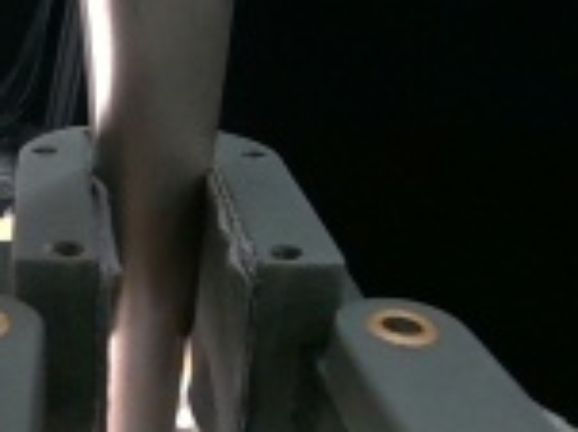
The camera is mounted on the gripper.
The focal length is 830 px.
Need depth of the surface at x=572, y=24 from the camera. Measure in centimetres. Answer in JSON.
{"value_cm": 82.1}

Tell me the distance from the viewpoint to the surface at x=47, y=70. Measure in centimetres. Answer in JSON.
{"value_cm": 198.2}

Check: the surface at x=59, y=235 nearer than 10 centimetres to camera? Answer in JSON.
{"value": true}

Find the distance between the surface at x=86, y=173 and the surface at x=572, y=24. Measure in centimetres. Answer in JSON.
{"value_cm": 79.4}

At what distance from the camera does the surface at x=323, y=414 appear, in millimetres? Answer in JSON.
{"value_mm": 85}

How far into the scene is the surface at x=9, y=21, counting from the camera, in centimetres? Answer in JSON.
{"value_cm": 198.1}

